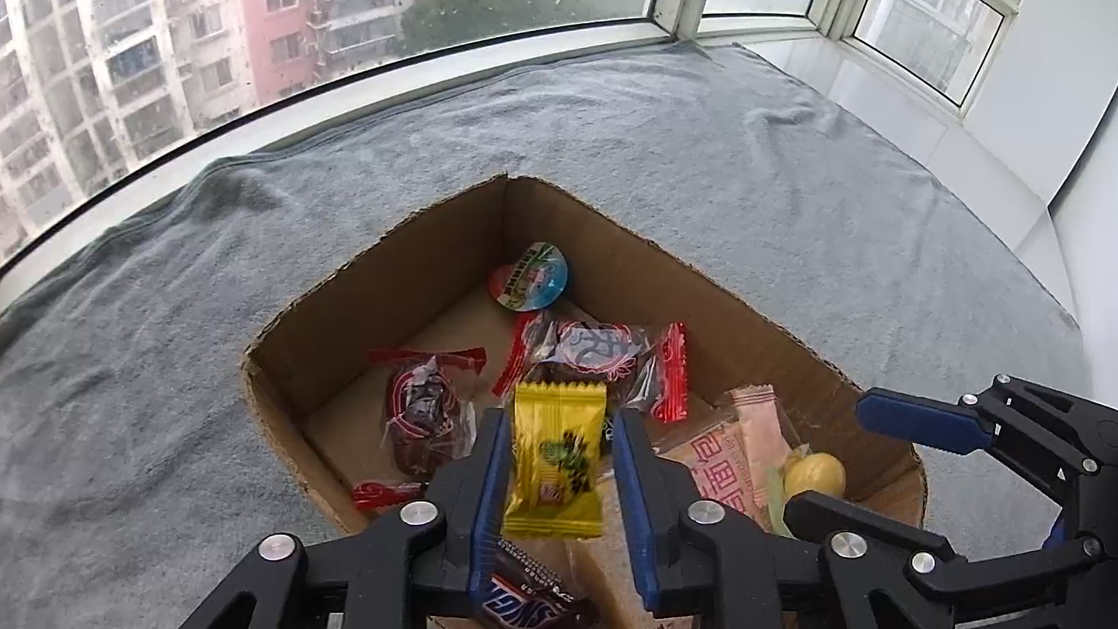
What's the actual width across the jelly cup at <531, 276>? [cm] Roughly 4.2 cm.
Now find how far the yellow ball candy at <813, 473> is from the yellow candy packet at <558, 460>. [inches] Roughly 4.7 in.
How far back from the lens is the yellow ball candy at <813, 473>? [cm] Roughly 16.7 cm.
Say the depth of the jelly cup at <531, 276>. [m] Roughly 0.246 m.
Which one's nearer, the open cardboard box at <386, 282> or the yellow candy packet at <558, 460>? The yellow candy packet.
